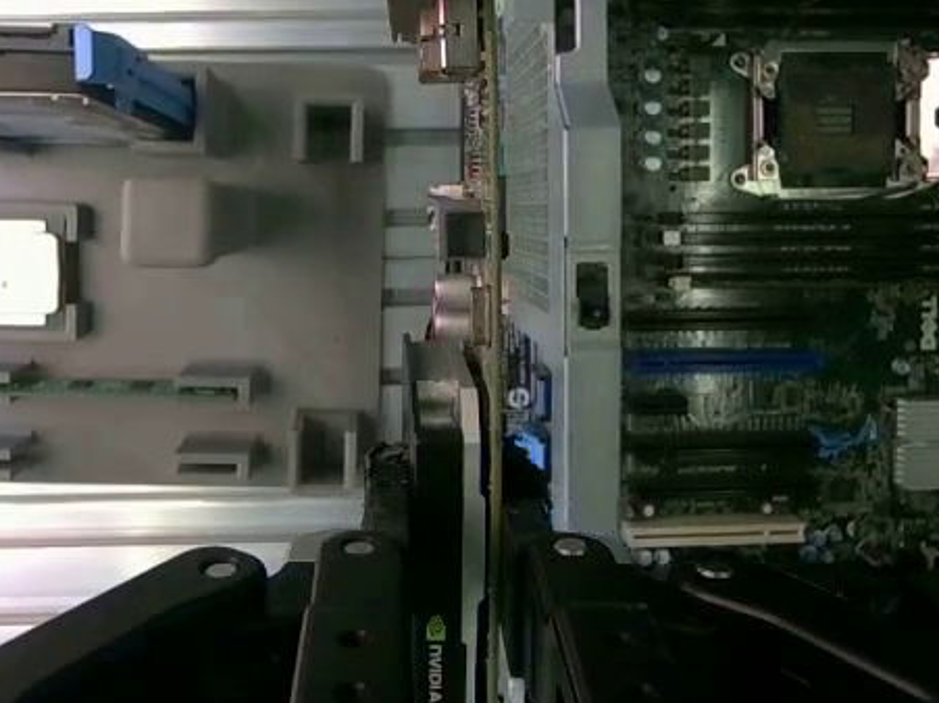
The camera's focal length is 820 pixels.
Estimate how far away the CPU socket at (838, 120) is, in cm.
40.8
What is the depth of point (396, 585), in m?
0.097
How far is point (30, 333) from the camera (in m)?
0.383
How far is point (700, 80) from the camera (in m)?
0.387
